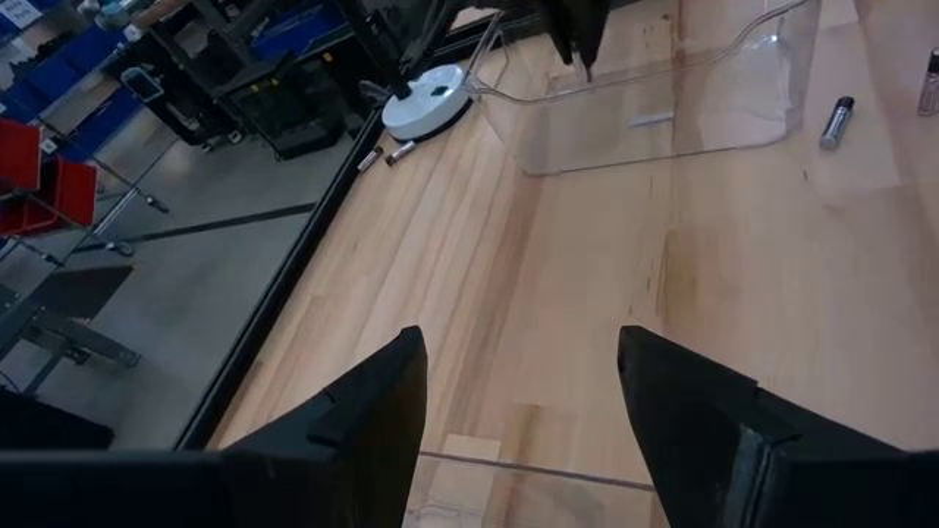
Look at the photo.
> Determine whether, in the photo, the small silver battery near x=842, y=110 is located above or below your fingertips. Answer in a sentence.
In the photo, the small silver battery near x=842, y=110 is above the fingertips.
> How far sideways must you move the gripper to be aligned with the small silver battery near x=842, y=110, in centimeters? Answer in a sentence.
Measured left/right from the fingertips, the small silver battery near x=842, y=110 sits 24.7 cm to the right.
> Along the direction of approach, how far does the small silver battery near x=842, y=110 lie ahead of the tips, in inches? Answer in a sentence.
In the gripper's forward direction, the gap from the tips to the small silver battery near x=842, y=110 measures 9.8 in.
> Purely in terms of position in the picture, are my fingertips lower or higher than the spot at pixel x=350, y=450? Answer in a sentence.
The fingertips are higher in the picture.
